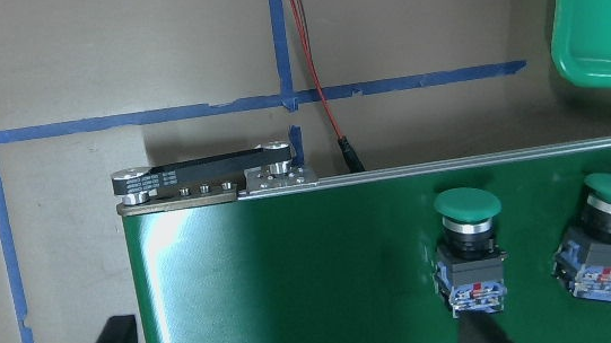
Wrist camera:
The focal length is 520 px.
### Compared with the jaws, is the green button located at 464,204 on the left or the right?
Right

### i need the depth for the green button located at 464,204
32.4 centimetres

